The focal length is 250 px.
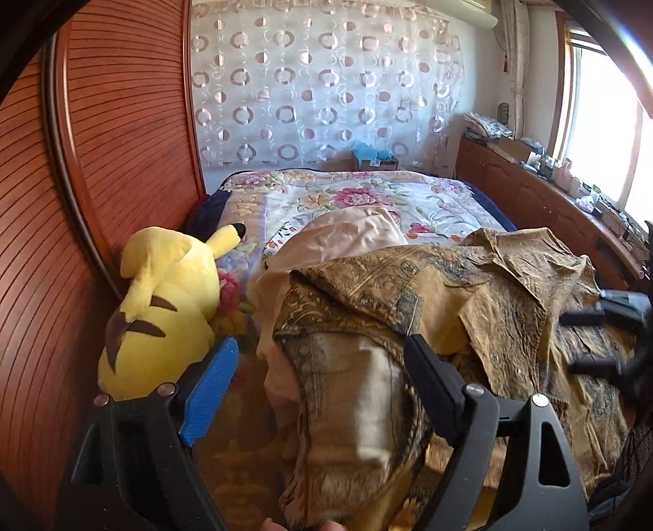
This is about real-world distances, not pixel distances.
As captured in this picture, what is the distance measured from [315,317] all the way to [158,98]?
2.762ft

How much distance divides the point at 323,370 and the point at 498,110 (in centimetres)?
273.2

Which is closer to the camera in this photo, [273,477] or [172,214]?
[273,477]

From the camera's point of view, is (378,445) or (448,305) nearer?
(378,445)

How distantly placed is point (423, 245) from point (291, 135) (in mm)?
1785

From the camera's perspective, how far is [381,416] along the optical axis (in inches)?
6.74

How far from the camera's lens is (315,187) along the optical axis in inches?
45.67

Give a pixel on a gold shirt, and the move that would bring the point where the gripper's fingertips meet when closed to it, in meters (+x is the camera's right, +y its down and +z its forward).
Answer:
(469,293), offset (0.166, -0.015, 0.114)

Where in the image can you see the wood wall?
(102, 142)

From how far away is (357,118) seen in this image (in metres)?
1.677

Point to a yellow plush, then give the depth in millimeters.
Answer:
(163, 302), 363 millimeters

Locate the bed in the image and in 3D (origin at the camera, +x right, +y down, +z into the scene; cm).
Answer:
(449,195), at (70.3, -43.5, 120.0)

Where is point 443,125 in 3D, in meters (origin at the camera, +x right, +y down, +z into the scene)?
(1.049, -1.277, 1.689)

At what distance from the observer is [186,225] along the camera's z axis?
0.821 meters

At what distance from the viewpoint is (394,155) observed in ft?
6.178

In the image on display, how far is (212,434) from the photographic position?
1.166ft

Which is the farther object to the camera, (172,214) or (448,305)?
(172,214)

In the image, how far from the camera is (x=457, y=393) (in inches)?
2.75

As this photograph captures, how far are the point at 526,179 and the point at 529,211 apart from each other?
23.0cm

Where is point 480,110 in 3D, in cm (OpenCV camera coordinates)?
(147.3, -152.1, 160.4)

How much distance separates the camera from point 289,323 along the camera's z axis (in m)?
0.218

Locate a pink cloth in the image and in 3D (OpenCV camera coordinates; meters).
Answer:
(347, 232), at (0.035, -0.055, 0.316)
